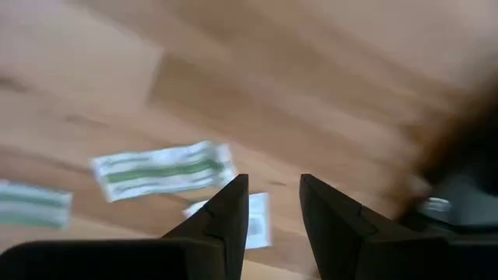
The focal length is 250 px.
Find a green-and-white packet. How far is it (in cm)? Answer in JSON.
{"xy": [175, 169], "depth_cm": 16.2}
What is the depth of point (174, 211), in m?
0.179
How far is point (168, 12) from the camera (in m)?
0.121
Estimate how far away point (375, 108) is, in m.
0.158
